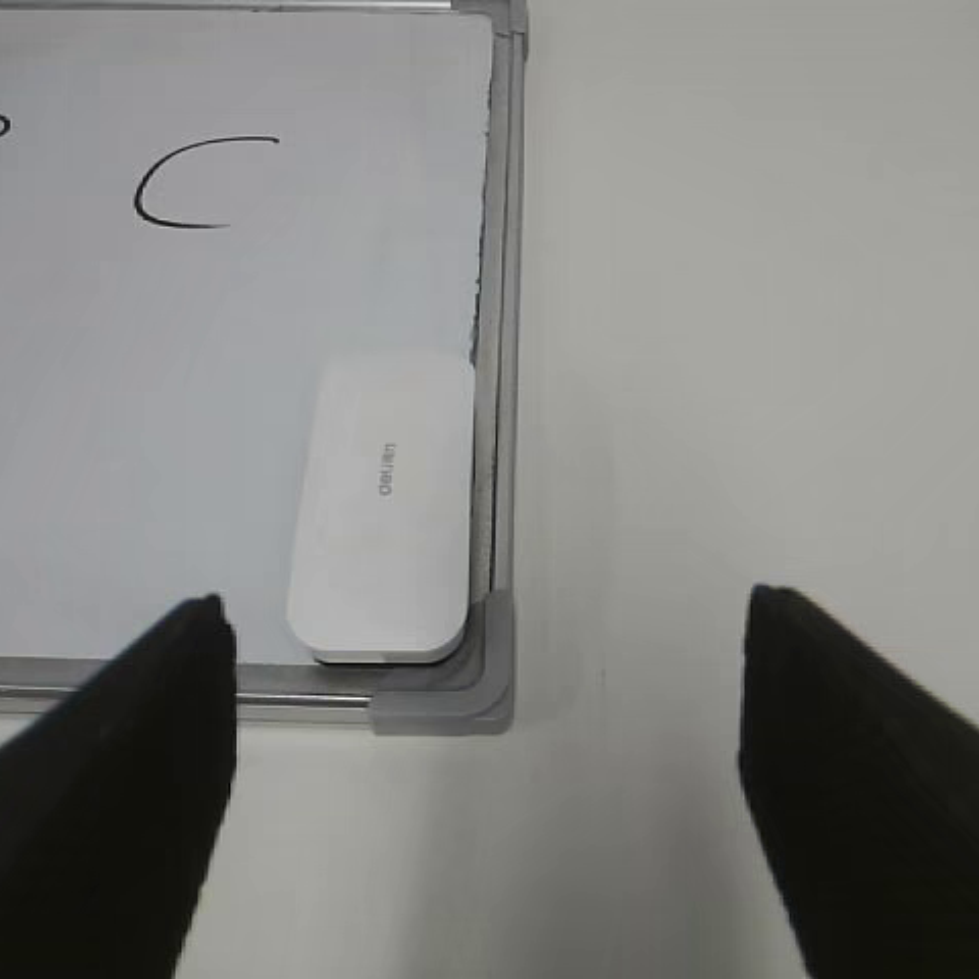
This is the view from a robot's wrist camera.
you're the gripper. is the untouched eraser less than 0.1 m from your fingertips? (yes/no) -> no
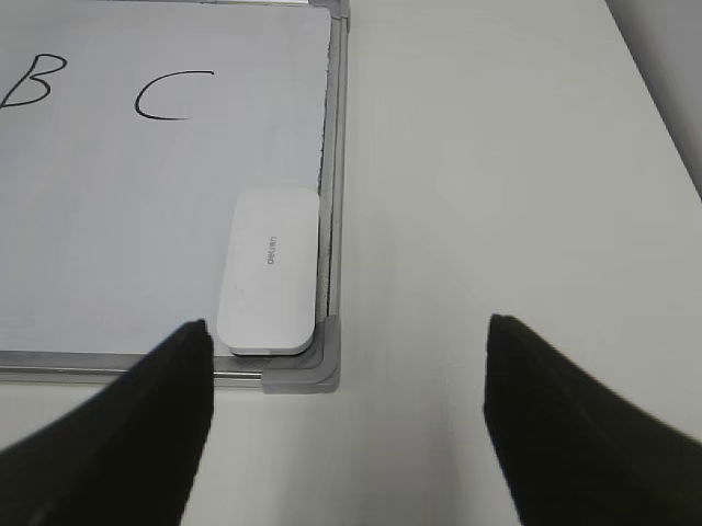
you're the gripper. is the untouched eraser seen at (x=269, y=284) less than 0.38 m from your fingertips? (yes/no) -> yes
